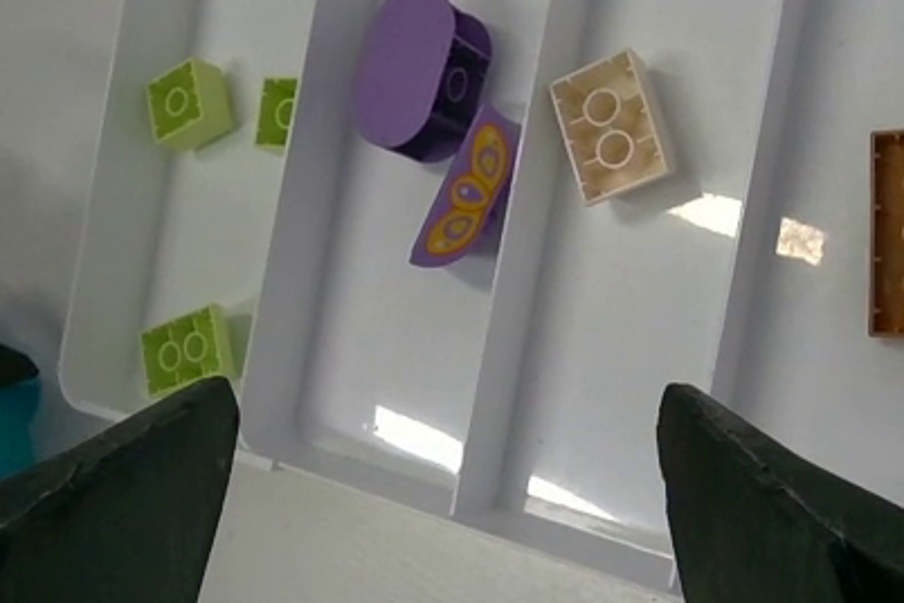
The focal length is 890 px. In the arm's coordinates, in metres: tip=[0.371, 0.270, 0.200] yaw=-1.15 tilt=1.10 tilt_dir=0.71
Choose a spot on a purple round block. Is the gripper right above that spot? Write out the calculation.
Purple round block: pixel (428, 50)
Where the gripper would land: (716, 412)
Error right in the image ≈ -0.093 m
Error up in the image ≈ 0.133 m
Image right, in the arm's axes = (cos(yaw), sin(yaw)) = (cos(-1.15), sin(-1.15)) = (0.408, -0.913)
Image up, in the arm's axes = (-sin(yaw), cos(yaw)) = (0.913, 0.408)
Move = error right · image right + error up · image up = -0.093 · (0.408, -0.913) + 0.133 · (0.913, 0.408) = (0.083, 0.139) m
Target = tip + move = (0.371, 0.270) + (0.083, 0.139) = (0.454, 0.409) m
Length of the move = √(0.083² + 0.139²) = 0.162 m
Lined up (within 0.02 m)? 0.162 ≥ 0.02, so no
